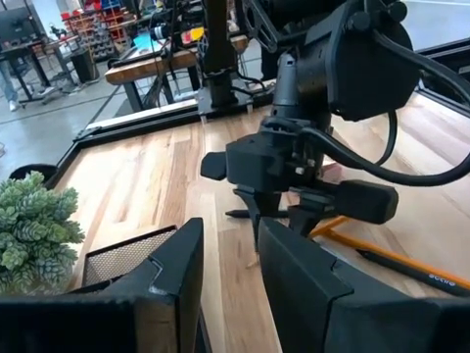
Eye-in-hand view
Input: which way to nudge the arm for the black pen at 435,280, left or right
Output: right
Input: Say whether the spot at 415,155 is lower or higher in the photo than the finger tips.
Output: higher
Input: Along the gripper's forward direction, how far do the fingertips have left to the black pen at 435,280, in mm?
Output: 128
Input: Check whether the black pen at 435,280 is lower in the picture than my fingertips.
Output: yes
